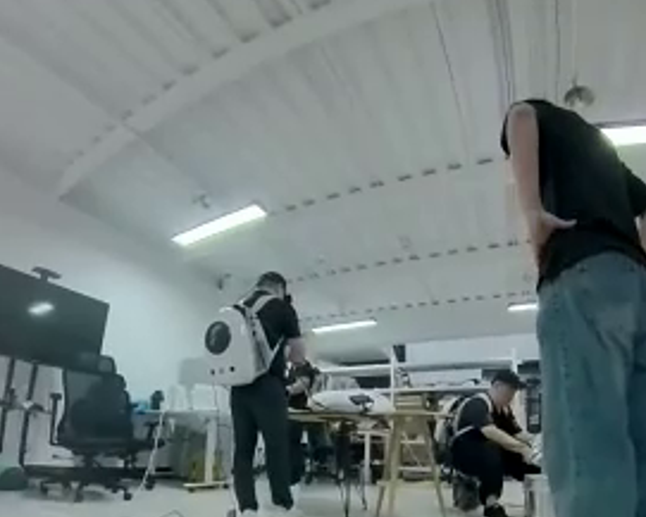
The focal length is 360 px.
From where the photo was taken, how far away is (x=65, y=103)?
2.69 m

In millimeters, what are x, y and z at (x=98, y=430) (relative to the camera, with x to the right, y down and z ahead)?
(-1913, 1309, 2506)

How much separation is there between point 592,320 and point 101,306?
3692 mm

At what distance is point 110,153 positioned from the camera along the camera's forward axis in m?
2.97

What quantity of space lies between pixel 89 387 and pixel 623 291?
136.62 inches

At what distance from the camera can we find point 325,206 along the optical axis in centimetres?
387.2

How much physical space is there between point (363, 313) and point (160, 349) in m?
3.30

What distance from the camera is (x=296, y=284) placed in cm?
547.9

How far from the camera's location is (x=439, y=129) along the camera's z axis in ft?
9.59

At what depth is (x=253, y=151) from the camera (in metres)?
3.27

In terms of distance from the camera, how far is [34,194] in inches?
129.21

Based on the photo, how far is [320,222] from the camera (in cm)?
415.6

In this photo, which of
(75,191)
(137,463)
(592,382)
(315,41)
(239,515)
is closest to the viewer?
(592,382)

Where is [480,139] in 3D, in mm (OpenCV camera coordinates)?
(1267, -1035, 2935)

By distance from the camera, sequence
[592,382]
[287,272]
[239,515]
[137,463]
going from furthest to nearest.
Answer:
[287,272] > [137,463] > [239,515] > [592,382]

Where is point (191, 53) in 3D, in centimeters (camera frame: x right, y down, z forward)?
(-88.2, -145.0, 243.8)

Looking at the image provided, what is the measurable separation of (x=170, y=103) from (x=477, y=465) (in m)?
3.39

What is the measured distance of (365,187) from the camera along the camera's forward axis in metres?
3.60

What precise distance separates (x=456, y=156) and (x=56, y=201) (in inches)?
155.07

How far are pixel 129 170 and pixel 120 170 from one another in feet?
0.33

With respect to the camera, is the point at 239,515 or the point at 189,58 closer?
the point at 239,515

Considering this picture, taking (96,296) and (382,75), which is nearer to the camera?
(382,75)

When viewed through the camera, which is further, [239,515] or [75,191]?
[75,191]
